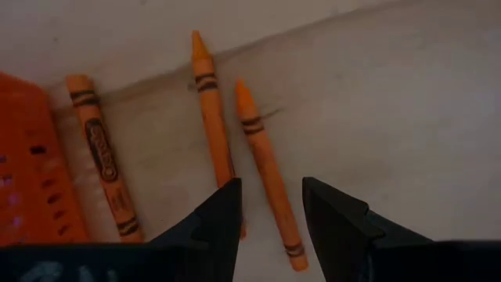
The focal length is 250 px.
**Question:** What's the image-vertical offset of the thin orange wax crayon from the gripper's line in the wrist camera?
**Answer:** In the end effector frame, the vertical misalignment between the approach axis and the thin orange wax crayon is 0.5 centimetres up.

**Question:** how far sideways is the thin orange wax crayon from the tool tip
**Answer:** Laterally, the thin orange wax crayon lies away from the gripper tips by 0.4 centimetres to the left.

